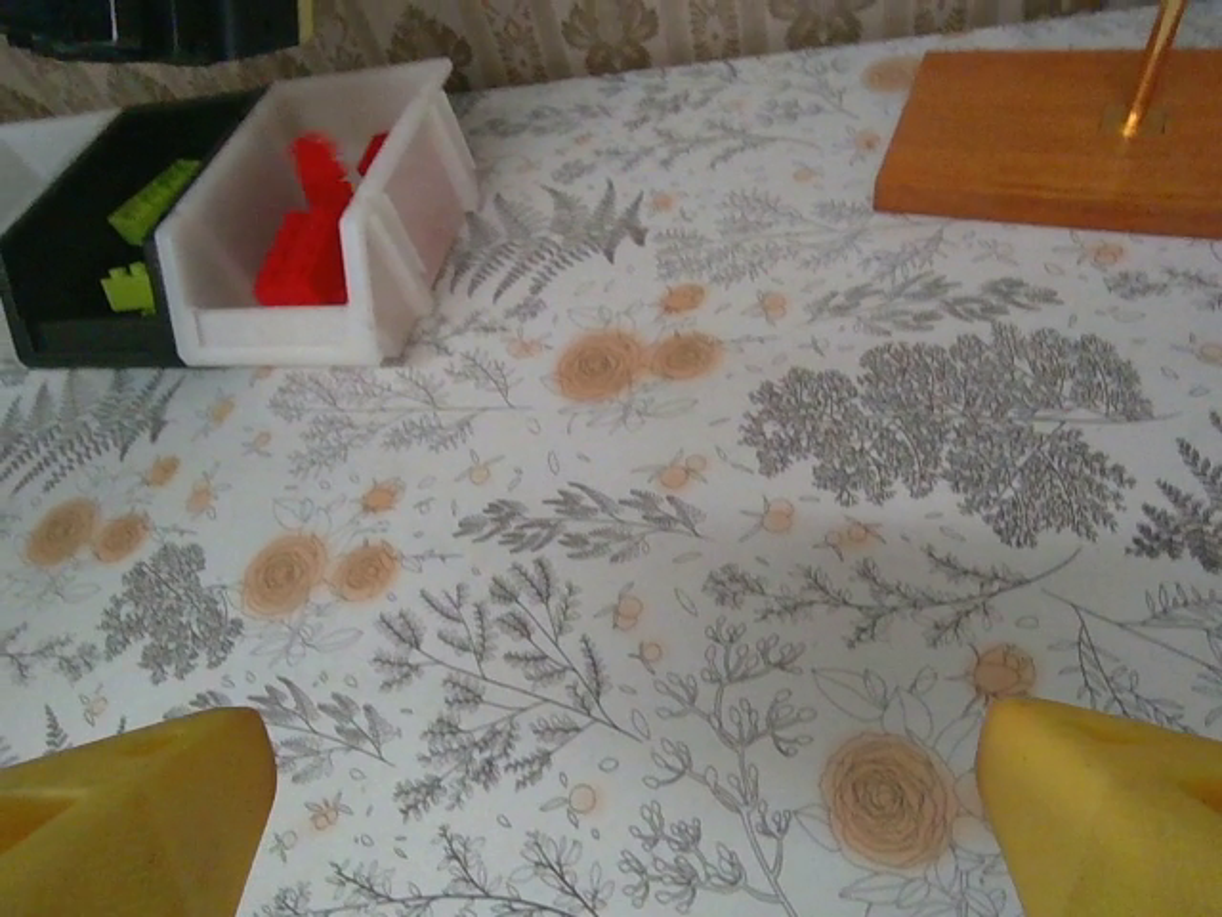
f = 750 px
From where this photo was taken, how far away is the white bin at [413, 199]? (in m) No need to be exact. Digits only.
0.39
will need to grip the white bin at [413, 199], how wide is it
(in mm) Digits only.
174
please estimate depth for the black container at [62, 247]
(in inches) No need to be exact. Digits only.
17
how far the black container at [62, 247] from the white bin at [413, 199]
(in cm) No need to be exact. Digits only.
23
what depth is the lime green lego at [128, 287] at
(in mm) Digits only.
449
